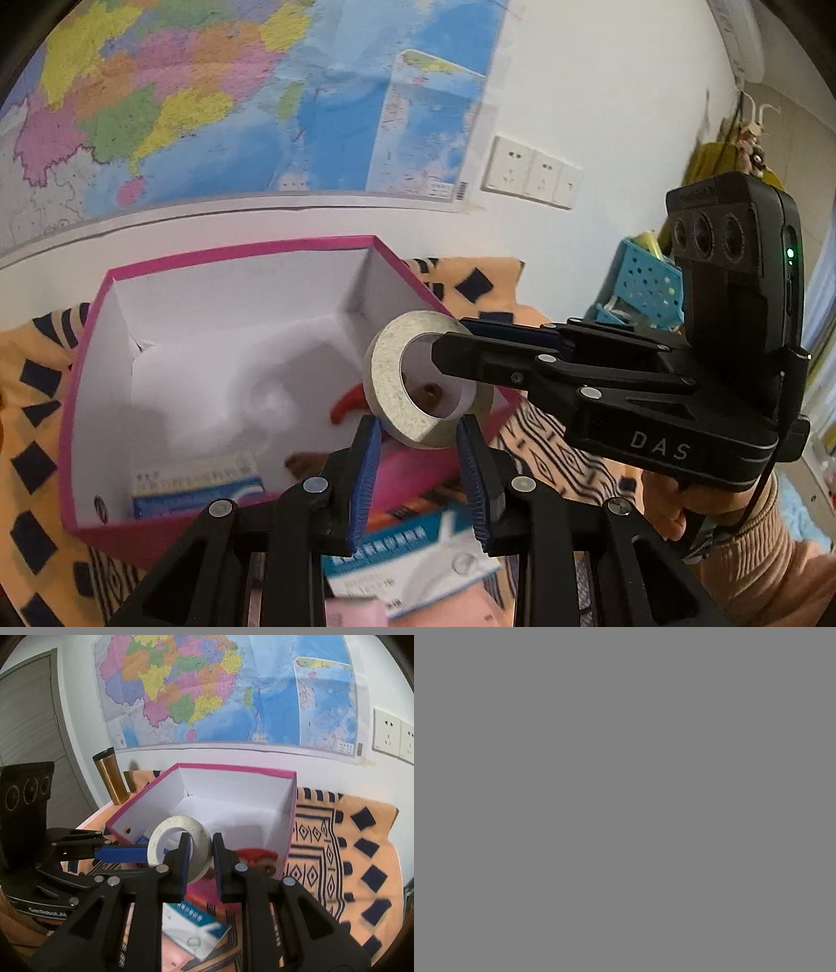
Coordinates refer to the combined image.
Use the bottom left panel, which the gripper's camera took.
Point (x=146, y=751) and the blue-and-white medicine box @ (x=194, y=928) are 55.3 cm apart.
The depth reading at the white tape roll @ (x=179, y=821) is 13.1 cm.
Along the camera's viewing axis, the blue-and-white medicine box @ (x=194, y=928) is 16.1 cm out.
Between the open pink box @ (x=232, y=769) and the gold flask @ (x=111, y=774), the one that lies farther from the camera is the gold flask.
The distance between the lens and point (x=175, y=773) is 40.7 cm.
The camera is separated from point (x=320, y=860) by 21.0 cm.
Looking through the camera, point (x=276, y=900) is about 6.2 cm away.
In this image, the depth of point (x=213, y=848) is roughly 10.9 cm.
